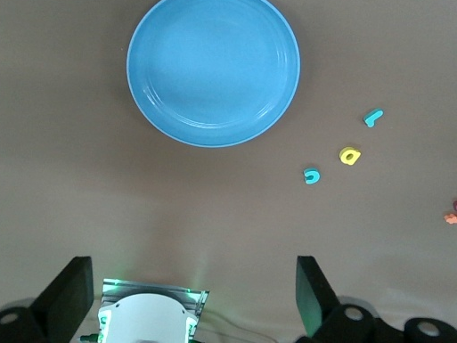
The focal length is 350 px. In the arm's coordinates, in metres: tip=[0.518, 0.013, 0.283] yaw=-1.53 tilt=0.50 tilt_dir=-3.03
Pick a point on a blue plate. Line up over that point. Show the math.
Blue plate: at (213, 53)
Spot straight below the gripper: (196, 51)
Gap right in the image ≈ 0.019 m
Gap up in the image ≈ -0.003 m
Image right, in the arm's axes = (cos(yaw), sin(yaw)) = (cos(-1.53), sin(-1.53)) = (0.041, -0.999)
Image up, in the arm's axes = (-sin(yaw), cos(yaw)) = (0.999, 0.041)
Move = gap right · image right + gap up · image up = 0.019 · (0.041, -0.999) + (-0.003) · (0.999, 0.041) = (-0.002, -0.019) m
Goal = tip + move = (0.518, 0.013) + (-0.002, -0.019) = (0.516, -0.006) m
Length of the move = √((-0.002)² + (-0.019)²) = 0.019 m
Already lined up (within 0.02 m)? 0.019 < 0.02, so yes
